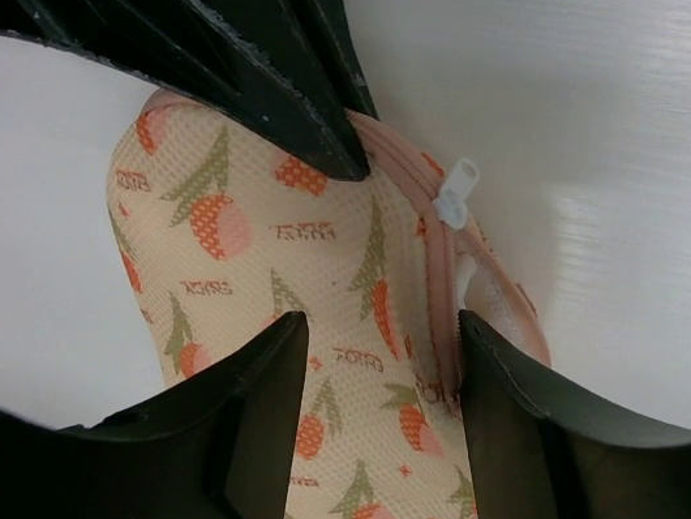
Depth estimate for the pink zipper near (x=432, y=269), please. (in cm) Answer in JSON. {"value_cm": 14.1}
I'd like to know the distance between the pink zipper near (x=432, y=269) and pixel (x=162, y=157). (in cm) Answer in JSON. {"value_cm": 9.2}
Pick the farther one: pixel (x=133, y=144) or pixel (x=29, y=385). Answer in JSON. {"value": "pixel (x=29, y=385)"}
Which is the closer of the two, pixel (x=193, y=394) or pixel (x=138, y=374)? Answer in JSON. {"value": "pixel (x=193, y=394)"}
